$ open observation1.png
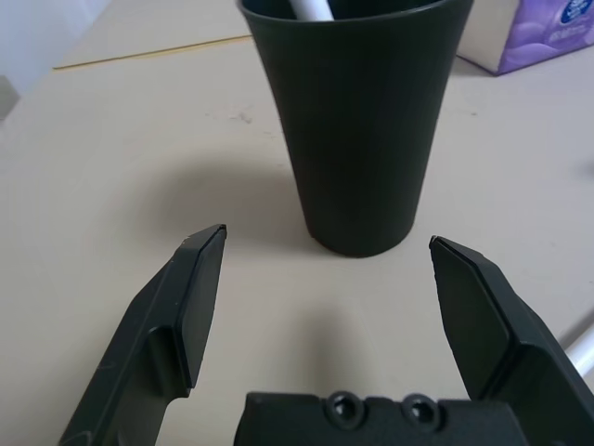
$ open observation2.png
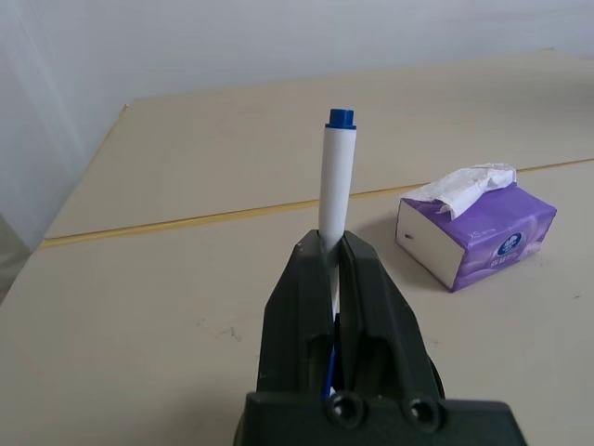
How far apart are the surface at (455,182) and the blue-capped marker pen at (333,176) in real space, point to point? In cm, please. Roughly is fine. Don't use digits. twenty-nine centimetres
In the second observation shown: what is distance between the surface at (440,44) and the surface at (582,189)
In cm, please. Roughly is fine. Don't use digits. sixty-nine centimetres
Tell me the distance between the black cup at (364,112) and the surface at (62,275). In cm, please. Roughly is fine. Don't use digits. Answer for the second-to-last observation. twenty-three centimetres
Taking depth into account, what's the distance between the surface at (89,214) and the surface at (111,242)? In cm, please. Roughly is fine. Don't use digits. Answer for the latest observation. nine centimetres
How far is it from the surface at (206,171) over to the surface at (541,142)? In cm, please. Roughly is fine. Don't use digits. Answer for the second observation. fifty-five centimetres
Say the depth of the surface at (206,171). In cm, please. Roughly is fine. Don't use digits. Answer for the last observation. fifty-nine centimetres
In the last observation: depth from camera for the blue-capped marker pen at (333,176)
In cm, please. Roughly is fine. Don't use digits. twelve centimetres
